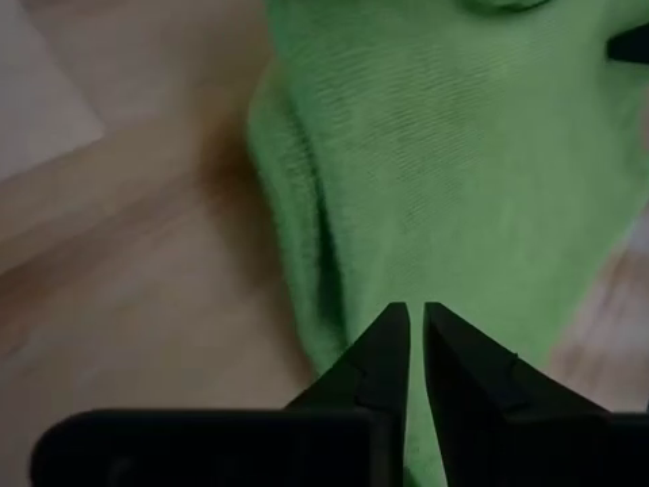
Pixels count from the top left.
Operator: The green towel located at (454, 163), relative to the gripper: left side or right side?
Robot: Right
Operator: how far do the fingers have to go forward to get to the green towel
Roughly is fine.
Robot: 6 centimetres
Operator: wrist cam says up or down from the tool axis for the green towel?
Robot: Up
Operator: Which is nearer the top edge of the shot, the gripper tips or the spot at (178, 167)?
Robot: The spot at (178, 167)
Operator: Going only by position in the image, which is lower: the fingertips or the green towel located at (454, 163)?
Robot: The fingertips
